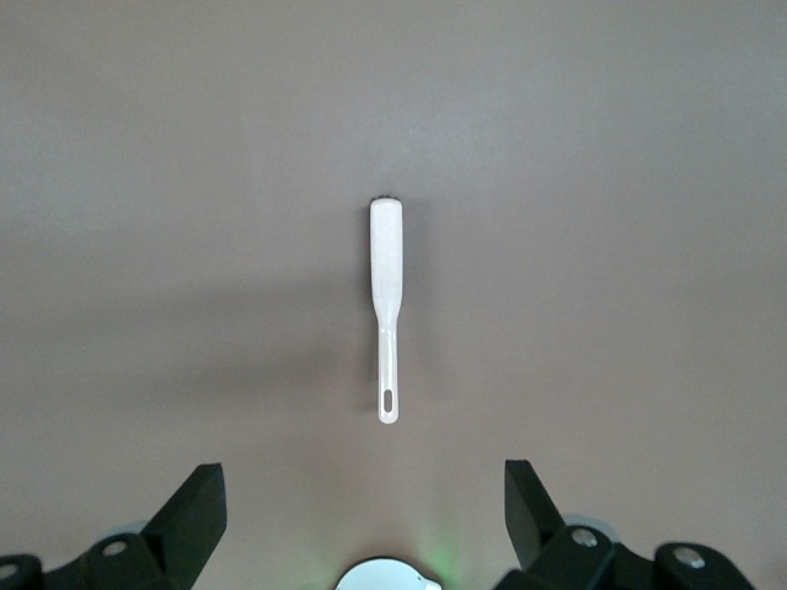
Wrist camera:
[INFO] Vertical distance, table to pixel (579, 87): 0.0 centimeters
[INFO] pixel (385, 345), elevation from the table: 5.2 centimeters
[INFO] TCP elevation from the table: 48.0 centimeters
